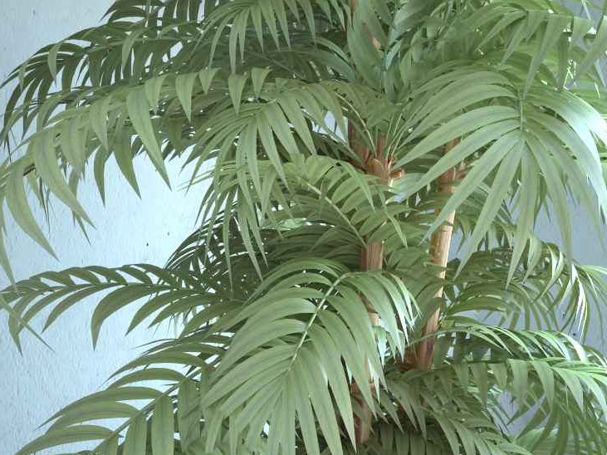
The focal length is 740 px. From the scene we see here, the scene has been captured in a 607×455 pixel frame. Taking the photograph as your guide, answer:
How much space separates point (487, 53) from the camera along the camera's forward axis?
2.24 ft

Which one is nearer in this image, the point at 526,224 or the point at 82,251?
the point at 526,224

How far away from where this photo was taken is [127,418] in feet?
6.12

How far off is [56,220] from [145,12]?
885 mm

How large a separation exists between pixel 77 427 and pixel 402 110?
1.45 ft

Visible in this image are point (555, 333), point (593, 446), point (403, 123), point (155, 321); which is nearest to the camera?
point (155, 321)

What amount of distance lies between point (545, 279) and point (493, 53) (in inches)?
17.0

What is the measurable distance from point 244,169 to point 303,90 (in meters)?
0.09

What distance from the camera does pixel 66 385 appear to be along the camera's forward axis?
177 centimetres

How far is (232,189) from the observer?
724 millimetres

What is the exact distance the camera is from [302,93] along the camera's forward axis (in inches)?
24.9

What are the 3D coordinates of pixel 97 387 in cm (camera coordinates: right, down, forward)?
(-51, 39, 182)

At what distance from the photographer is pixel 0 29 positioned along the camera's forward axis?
5.36ft

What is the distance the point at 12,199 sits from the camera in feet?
1.68

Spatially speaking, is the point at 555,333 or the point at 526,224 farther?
the point at 555,333

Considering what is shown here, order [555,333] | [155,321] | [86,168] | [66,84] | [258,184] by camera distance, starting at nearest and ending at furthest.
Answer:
[258,184], [155,321], [66,84], [86,168], [555,333]

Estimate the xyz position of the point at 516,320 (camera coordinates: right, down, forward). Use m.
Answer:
(0.35, 0.15, 1.21)

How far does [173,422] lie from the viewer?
61 centimetres

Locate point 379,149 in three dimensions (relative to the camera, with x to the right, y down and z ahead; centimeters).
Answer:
(8, -9, 81)

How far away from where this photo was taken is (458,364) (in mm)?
821

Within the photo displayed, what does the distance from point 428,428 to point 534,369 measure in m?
0.14

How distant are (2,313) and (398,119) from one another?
1.23 metres

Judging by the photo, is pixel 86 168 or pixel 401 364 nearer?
pixel 401 364
